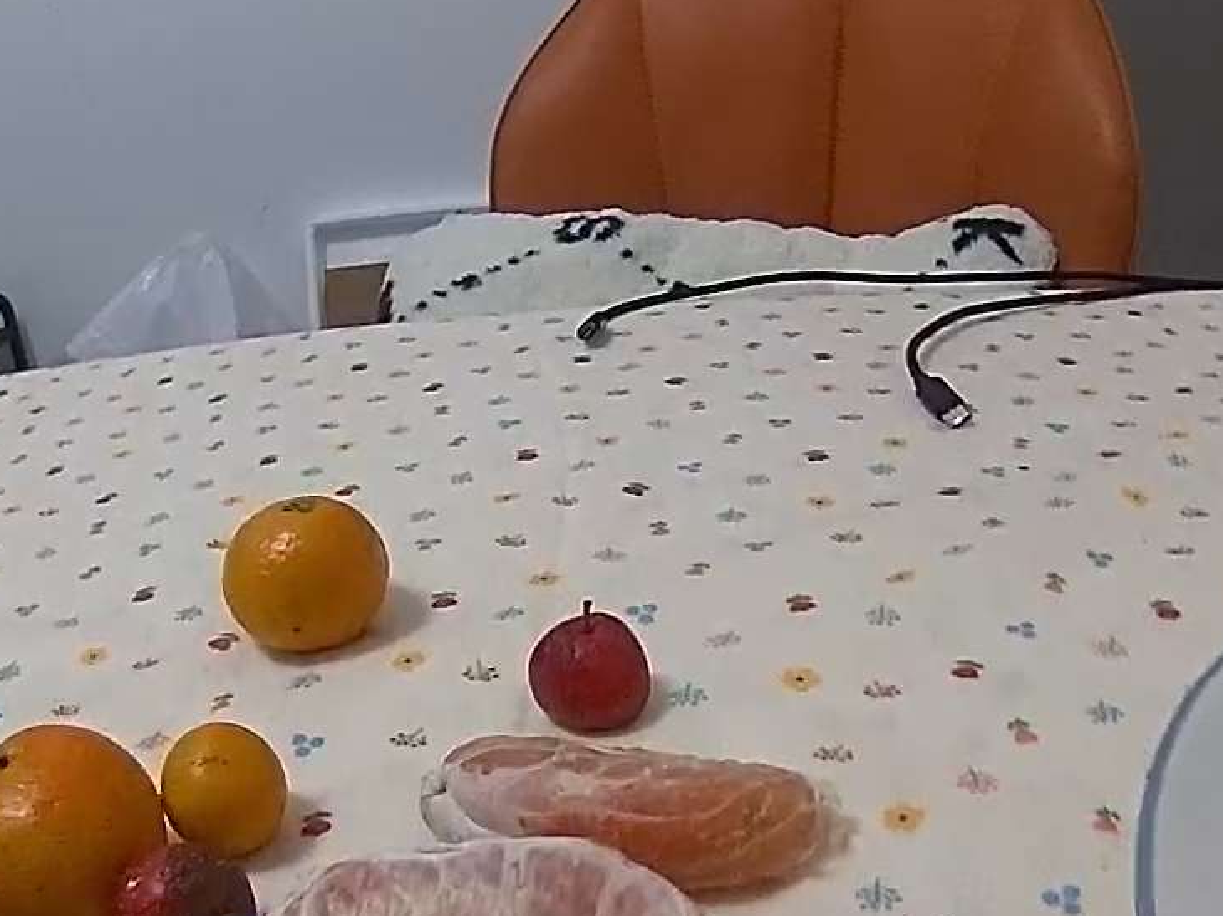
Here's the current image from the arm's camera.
Q: Camera distance of the red fruit seen at (592,677)?
A. 26 cm
B. 49 cm
C. 93 cm
D. 13 cm
A: A. 26 cm
Q: Could you estimate how far the large orange seen at (61,806) is from the camera?
A. 21 cm
B. 33 cm
A: A. 21 cm
Q: camera to the little orange fruit seen at (220,784) distance pls
A. 23 cm
B. 45 cm
A: A. 23 cm
